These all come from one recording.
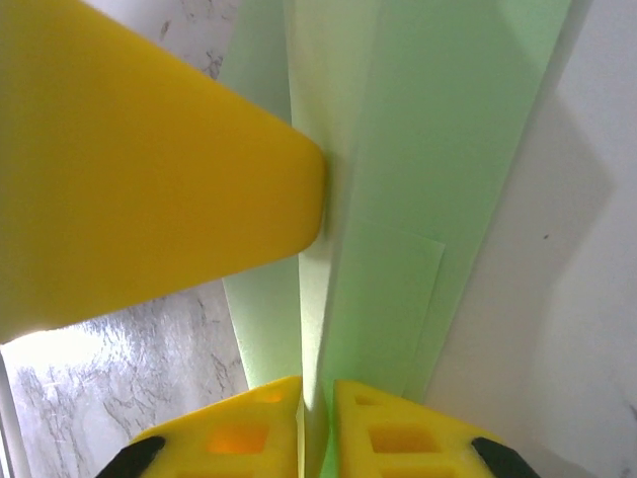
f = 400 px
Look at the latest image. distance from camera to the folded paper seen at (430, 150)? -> 8.4 cm
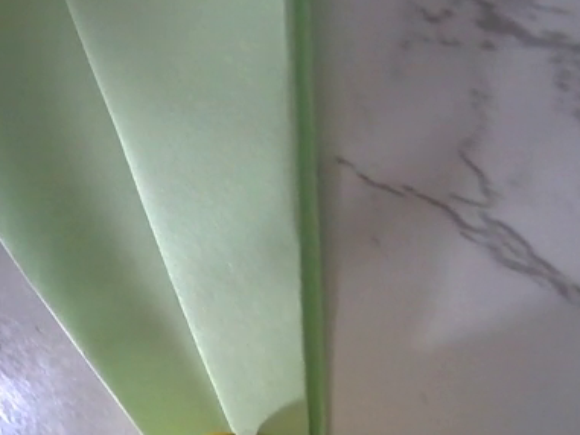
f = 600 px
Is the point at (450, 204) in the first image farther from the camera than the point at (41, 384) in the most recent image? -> no
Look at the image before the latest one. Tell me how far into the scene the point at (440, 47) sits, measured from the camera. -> 8.2 cm
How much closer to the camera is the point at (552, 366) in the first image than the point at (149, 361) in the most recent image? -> 2.8 cm
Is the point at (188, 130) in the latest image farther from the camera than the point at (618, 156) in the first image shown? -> yes
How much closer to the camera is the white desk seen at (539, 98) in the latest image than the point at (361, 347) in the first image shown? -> 2.3 cm
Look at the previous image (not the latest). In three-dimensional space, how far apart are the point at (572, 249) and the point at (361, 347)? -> 4.7 cm
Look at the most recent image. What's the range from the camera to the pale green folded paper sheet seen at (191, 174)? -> 8.9 cm
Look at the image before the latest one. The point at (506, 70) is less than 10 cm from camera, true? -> yes
